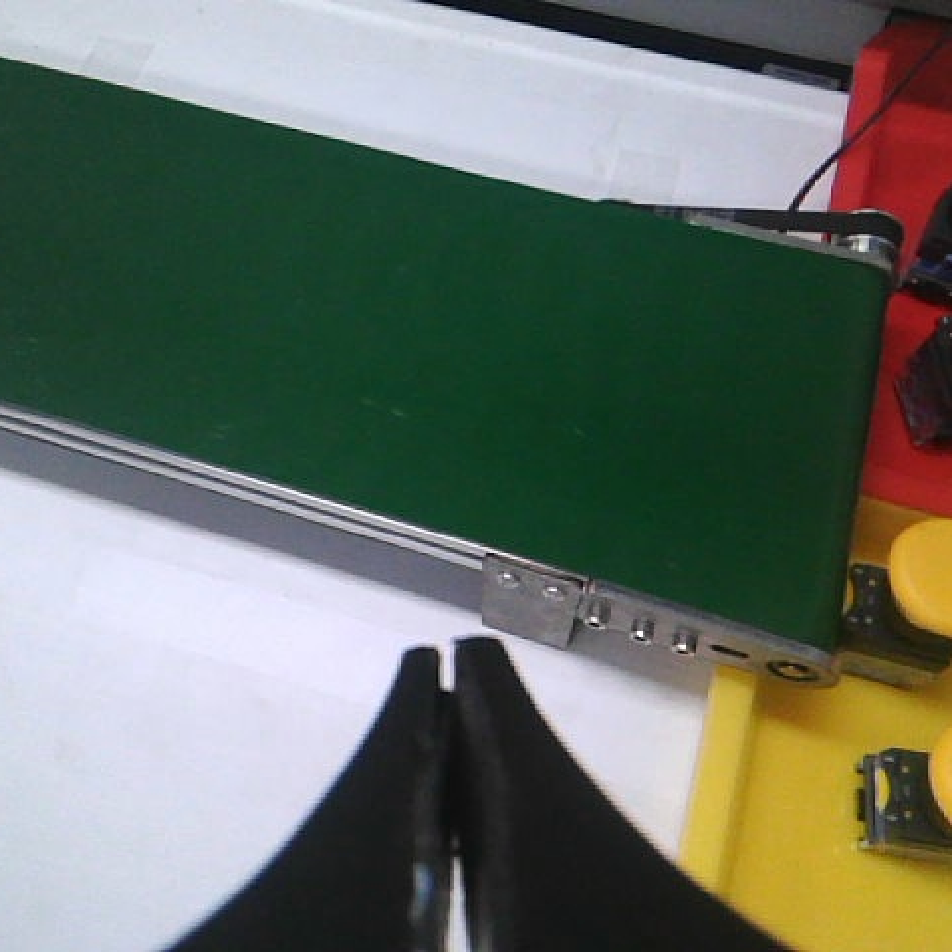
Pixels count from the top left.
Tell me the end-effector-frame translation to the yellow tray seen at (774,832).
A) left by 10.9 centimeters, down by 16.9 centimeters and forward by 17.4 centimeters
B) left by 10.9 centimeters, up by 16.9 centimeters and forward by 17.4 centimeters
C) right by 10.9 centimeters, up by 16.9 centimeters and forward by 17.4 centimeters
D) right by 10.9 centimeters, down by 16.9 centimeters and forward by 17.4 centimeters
D)
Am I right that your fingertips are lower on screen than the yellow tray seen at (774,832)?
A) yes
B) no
B)
